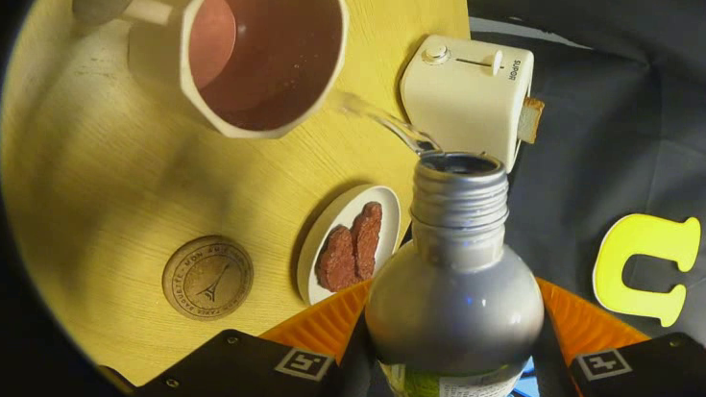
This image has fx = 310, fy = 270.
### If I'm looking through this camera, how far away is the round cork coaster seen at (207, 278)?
I'd estimate 9.1 inches.

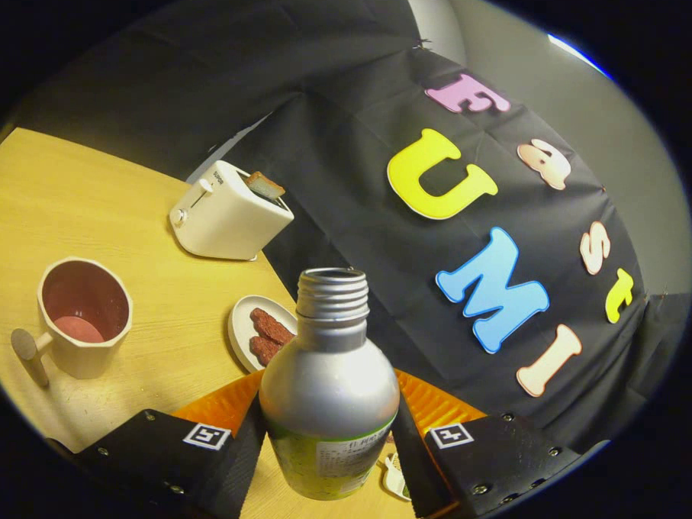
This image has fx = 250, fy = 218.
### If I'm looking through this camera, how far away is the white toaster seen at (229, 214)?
I'd estimate 14.5 inches.

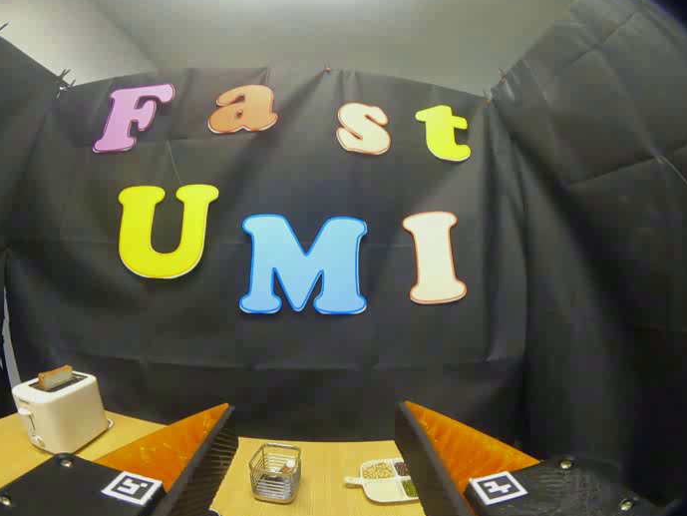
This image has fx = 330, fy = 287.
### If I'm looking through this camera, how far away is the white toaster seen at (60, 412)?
I'd estimate 14.4 inches.

